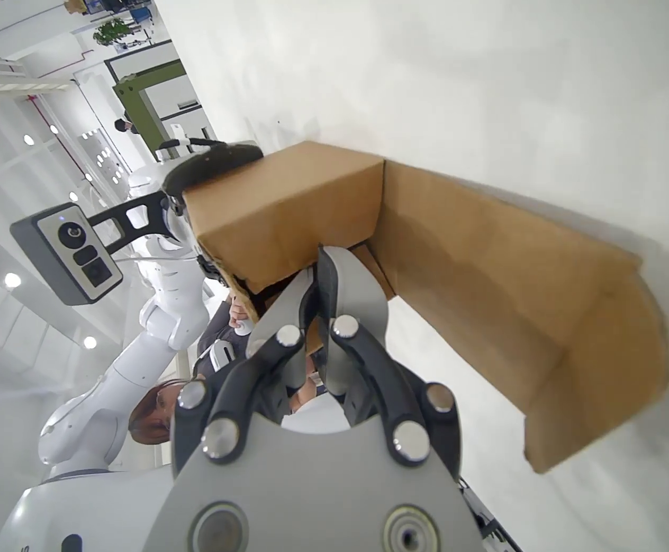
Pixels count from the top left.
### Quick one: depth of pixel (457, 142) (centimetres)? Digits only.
6.7

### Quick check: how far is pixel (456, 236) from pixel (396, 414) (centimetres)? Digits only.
5.9

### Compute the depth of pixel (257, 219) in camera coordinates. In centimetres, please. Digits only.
9.5

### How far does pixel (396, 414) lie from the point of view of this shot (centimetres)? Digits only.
6.2

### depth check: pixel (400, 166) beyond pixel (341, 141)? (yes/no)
no

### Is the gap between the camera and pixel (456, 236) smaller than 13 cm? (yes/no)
yes

